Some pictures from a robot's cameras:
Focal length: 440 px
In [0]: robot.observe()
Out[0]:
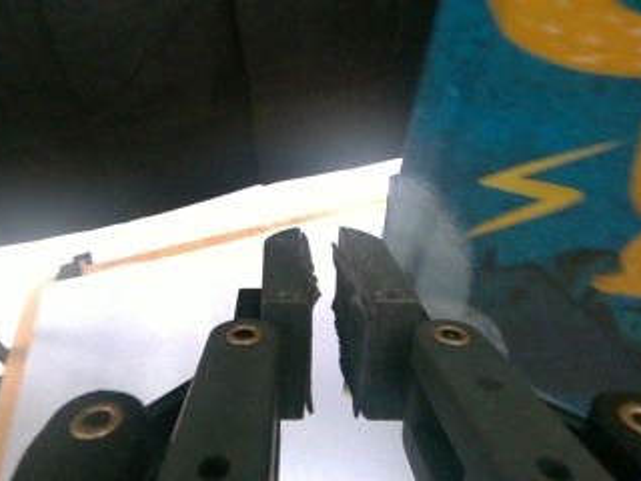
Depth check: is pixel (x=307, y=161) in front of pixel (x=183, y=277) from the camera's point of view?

no

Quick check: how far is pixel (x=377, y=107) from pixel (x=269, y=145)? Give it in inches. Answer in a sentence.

Measured in 3D, the distance from pixel (x=377, y=107) to pixel (x=269, y=145) is 11.8 inches.

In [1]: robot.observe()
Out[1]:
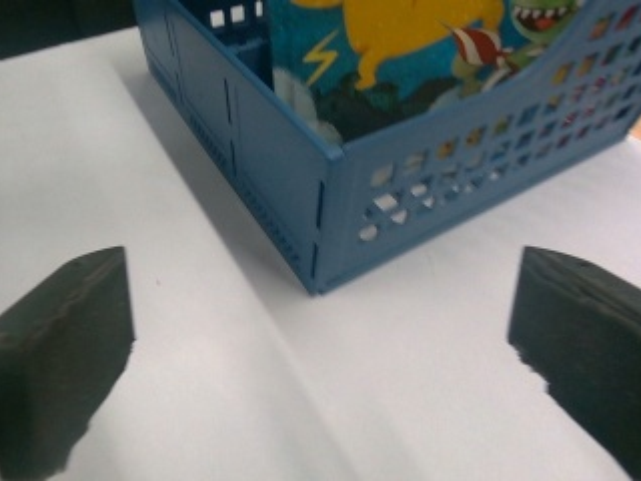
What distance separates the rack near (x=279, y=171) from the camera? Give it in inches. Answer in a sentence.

Seen from the camera, the rack near (x=279, y=171) lies at a depth of 7.6 inches.

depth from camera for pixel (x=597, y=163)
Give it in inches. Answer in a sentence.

The estimated depth of pixel (x=597, y=163) from the camera is 11.8 inches.

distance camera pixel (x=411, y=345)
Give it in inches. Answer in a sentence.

The distance from the camera to pixel (x=411, y=345) comes out to 8.1 inches.

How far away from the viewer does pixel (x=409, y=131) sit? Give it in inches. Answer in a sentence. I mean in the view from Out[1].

Along the camera's viewing axis, pixel (x=409, y=131) is 6.6 inches out.

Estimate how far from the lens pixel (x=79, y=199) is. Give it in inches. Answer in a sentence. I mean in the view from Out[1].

The distance from the camera to pixel (x=79, y=199) is 9.8 inches.

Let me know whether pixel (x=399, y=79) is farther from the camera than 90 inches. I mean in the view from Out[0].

no

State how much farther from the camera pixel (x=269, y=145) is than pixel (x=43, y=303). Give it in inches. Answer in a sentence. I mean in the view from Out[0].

How much farther pixel (x=269, y=145) is than pixel (x=43, y=303) from the camera: 33.7 inches.

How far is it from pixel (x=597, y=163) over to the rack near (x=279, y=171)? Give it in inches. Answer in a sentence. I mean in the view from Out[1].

Between pixel (x=597, y=163) and the rack near (x=279, y=171), the distance is 8.9 inches.

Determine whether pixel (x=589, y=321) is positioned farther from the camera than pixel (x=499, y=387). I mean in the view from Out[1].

no

